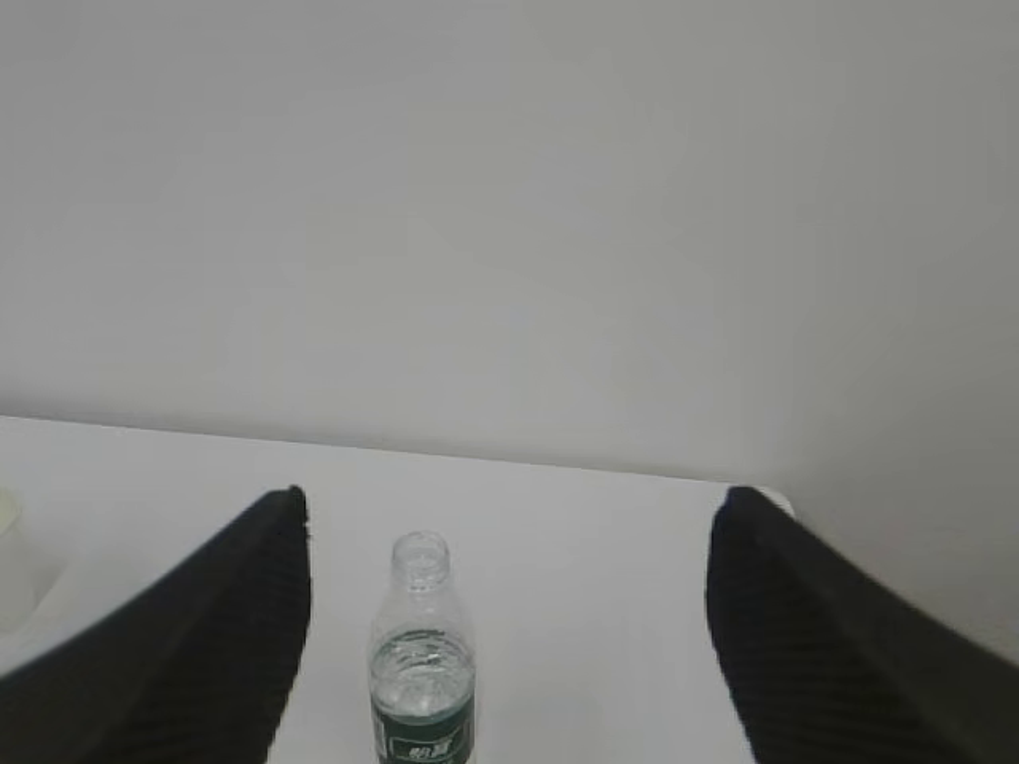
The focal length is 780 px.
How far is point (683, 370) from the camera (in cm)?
65.5
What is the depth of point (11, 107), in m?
0.574
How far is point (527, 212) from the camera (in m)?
0.588
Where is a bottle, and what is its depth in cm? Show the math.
Position in the image: (422, 662)
Edges: (370, 647), (472, 647)
Apparent size = 472 - 370 = 102 px
True size ~ 5.0 cm
Distance = focal length * true size / apparent size = 780 * 5.0 / 102 = 38.2 cm
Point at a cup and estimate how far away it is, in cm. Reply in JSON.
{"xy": [16, 565], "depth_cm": 50.8}
